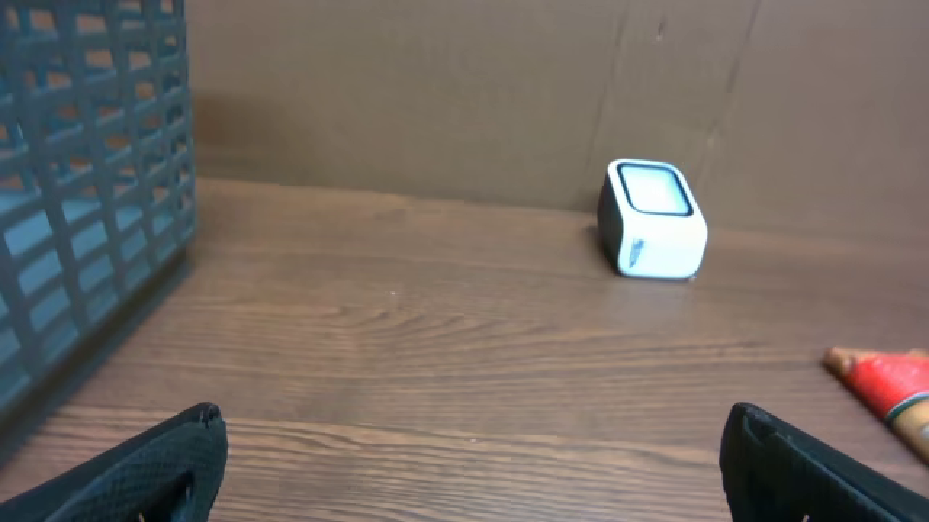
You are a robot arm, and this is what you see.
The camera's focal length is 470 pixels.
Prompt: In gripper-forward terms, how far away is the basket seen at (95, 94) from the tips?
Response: 19.8cm

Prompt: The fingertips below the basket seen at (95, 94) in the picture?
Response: yes

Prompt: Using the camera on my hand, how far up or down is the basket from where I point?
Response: 4.2cm up

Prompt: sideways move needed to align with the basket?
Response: 20.2cm to the left

